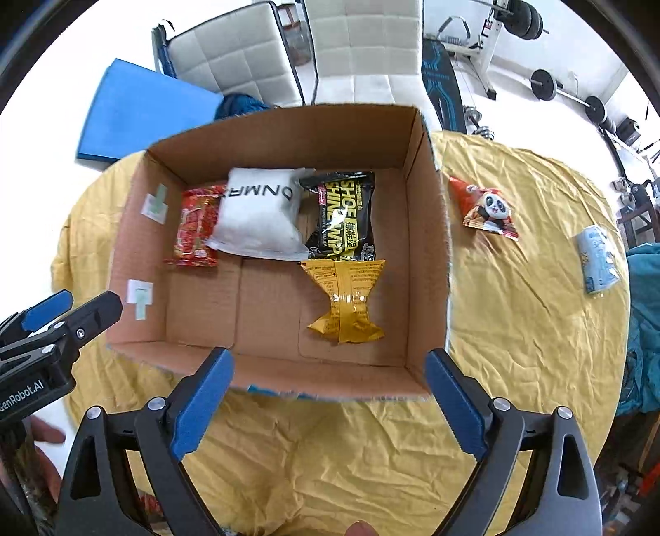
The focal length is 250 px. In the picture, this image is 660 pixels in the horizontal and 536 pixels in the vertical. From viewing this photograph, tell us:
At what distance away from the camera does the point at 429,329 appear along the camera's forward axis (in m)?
0.194

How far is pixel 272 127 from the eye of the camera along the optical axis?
0.227 meters

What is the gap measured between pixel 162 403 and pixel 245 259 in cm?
24.5

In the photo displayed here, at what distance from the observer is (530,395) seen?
22.5cm

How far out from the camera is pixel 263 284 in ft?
0.953

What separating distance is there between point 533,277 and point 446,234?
8.10 inches

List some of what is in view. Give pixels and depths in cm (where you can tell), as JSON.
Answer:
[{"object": "light blue pack", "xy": [596, 259]}, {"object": "red snack packet", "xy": [194, 229], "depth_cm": 27.8}, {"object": "open cardboard box", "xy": [429, 247], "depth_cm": 20.1}, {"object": "yellow packet", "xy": [346, 295], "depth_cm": 22.9}, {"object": "yellow cloth", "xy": [528, 330], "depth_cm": 24.3}, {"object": "red panda packet", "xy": [486, 208], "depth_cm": 22.7}]

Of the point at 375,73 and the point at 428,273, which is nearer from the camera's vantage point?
the point at 428,273

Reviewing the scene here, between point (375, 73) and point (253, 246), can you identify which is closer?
point (253, 246)

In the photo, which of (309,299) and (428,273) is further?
(309,299)

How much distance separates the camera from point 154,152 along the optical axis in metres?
0.240

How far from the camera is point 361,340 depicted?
0.827 feet

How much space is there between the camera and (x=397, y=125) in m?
0.213

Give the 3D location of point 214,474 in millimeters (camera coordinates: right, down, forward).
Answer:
(-164, 282, 262)

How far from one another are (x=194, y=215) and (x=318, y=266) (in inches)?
6.92

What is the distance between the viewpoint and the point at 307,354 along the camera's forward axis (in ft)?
0.895

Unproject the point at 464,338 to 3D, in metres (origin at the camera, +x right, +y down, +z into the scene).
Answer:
(0.157, 0.067, 0.257)

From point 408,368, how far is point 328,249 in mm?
149
